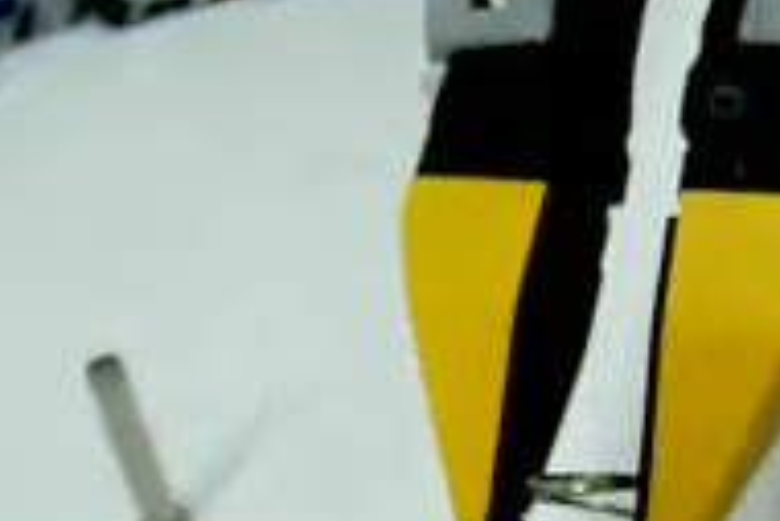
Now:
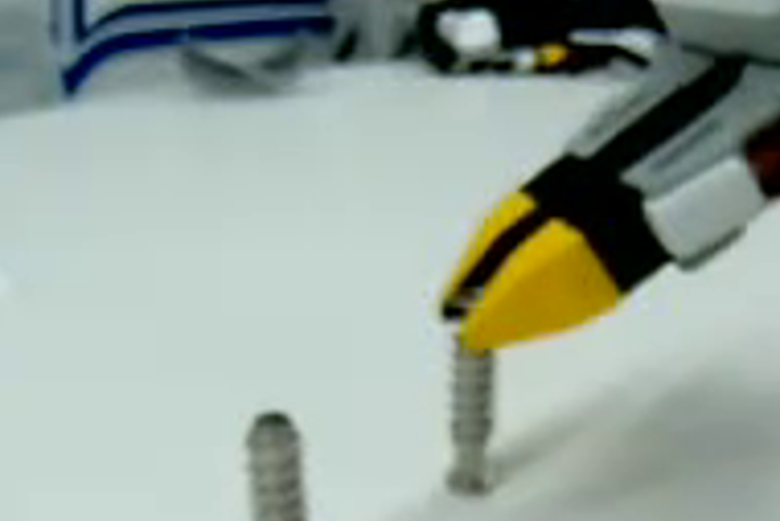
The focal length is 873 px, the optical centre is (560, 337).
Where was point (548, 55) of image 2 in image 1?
out of view
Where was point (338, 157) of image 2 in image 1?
[11, 154]
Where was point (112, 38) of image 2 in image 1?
out of view
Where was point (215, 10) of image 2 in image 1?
out of view
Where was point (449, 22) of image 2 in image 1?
out of view
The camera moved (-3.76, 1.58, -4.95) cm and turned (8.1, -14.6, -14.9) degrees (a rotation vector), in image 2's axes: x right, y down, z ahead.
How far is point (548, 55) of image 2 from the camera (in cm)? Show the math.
Match in image 1: out of view, so can't triangulate
Estimated depth ≈ 134.2 cm
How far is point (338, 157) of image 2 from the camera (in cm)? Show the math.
Match in image 1: (11, 154)
Lens distortion: too large to triangulate
Estimated depth ≈ 73.4 cm
